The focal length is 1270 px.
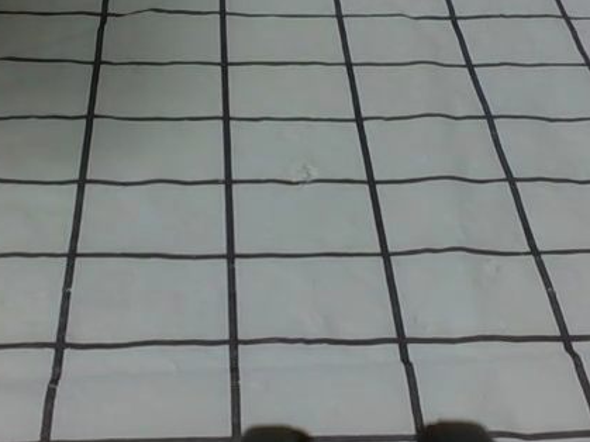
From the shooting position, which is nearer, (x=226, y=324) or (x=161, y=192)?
(x=226, y=324)

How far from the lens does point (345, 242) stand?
40.0 centimetres

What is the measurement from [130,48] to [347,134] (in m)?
0.100

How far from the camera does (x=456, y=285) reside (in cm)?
38.6

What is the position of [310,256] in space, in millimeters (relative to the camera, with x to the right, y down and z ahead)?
(5, 11, 394)

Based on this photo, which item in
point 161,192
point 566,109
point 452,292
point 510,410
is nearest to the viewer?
point 510,410

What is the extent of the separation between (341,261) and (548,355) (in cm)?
7.1

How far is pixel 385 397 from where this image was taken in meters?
0.344

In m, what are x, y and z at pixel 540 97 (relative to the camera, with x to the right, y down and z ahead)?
(0.092, -0.047, 0.478)

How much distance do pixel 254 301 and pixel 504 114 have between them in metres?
0.143

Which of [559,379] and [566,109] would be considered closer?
[559,379]

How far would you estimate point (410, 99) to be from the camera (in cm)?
47.4

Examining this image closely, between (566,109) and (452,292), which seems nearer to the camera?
(452,292)

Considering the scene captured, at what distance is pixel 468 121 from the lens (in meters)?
0.463

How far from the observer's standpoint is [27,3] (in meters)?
0.524

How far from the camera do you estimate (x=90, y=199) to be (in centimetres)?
41.5

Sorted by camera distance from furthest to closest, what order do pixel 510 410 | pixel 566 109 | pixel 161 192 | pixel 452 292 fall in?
pixel 566 109 → pixel 161 192 → pixel 452 292 → pixel 510 410

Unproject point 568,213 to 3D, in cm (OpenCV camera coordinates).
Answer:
(9.0, -0.3, 41.8)

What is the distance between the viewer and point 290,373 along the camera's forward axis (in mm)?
351

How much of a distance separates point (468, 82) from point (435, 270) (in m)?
0.120

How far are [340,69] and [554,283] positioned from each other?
0.143m

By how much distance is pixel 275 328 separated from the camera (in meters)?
0.366

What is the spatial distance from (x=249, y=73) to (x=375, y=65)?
49 mm
